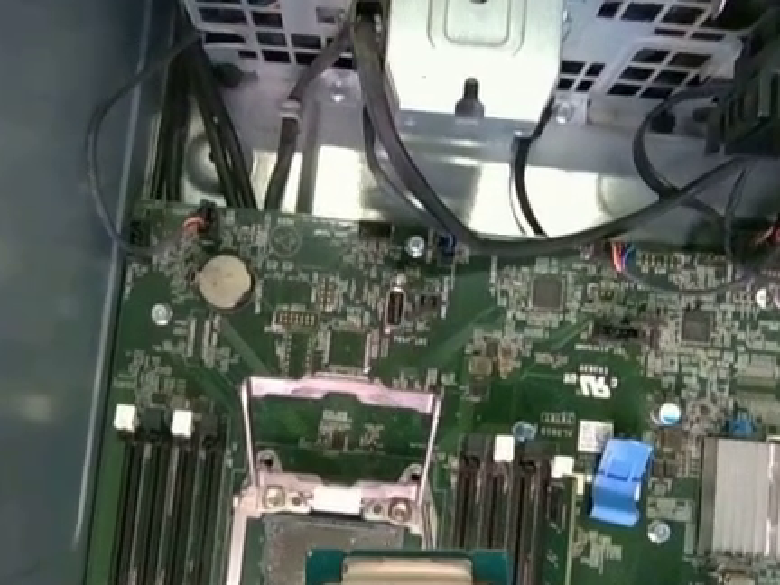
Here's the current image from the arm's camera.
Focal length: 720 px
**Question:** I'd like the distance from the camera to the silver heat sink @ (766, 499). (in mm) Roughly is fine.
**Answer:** 257

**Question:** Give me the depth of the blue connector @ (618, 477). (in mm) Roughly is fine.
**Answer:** 264

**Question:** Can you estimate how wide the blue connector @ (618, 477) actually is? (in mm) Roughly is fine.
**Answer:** 18

